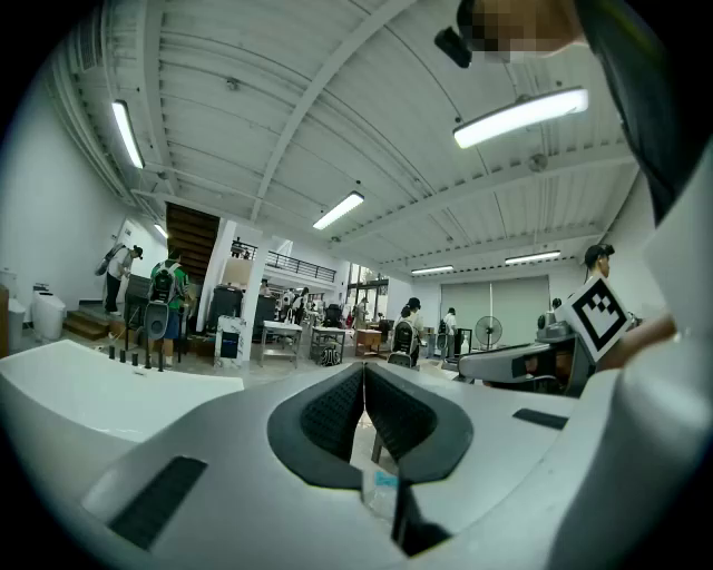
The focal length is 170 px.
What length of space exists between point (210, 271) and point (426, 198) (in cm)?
397.7

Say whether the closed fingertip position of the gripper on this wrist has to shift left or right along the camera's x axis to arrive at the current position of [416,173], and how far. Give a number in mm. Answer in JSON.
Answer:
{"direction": "right", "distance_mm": 655}

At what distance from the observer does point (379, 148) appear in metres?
1.522

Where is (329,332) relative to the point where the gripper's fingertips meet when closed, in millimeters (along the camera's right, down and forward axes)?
(-732, 1049, 3532)

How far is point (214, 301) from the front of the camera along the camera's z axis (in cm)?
263.6

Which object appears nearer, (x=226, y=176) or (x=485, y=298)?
(x=226, y=176)

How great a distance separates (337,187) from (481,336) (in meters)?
4.883

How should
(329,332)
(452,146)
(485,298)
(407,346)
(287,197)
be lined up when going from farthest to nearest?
(485,298), (329,332), (287,197), (407,346), (452,146)

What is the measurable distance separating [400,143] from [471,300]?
4809 millimetres

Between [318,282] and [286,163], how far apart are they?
4.002 meters

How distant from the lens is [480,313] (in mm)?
4401

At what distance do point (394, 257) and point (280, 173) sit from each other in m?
3.512

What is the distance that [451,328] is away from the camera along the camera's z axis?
4.389 m

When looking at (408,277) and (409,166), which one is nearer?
(409,166)

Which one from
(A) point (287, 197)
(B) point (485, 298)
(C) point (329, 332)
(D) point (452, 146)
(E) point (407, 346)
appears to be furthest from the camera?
(B) point (485, 298)

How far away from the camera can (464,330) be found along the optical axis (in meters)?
4.399

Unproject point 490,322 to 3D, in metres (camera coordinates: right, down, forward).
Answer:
(3.441, 1.041, 3.767)

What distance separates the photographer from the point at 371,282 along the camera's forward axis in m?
5.432

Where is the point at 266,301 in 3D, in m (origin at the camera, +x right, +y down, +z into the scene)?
(-2.038, 0.384, 3.323)

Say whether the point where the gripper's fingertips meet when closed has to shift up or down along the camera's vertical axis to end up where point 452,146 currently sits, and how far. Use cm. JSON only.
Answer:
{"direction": "up", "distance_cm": 146.7}

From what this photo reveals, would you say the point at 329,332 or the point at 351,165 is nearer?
the point at 351,165

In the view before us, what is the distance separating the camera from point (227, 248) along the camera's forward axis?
4037 millimetres

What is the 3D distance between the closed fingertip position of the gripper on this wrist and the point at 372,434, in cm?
186.5

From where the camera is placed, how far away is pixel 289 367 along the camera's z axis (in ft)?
9.223

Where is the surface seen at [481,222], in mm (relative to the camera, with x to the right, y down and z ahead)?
(2067, -1057, 2430)

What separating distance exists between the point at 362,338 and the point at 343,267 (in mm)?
2454

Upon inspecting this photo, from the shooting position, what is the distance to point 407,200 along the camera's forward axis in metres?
2.323
